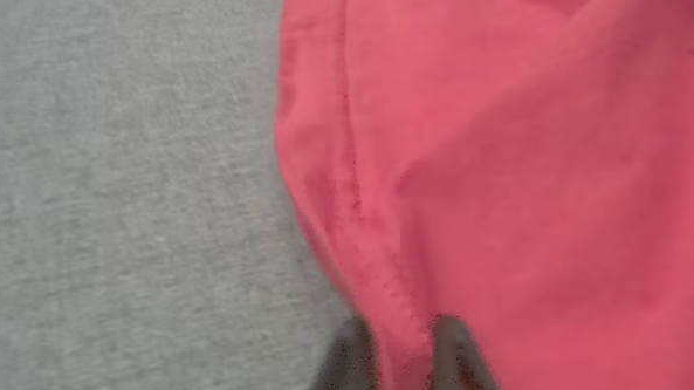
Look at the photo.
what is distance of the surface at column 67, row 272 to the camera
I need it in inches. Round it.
4 in.
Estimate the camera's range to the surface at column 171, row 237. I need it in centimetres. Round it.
11 cm.
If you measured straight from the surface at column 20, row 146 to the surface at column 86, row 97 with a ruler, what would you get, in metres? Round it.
0.02 m.
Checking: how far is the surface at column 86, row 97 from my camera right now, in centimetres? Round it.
14 cm.
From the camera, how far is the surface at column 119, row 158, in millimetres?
130 mm.
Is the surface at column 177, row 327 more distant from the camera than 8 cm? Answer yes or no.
Yes.
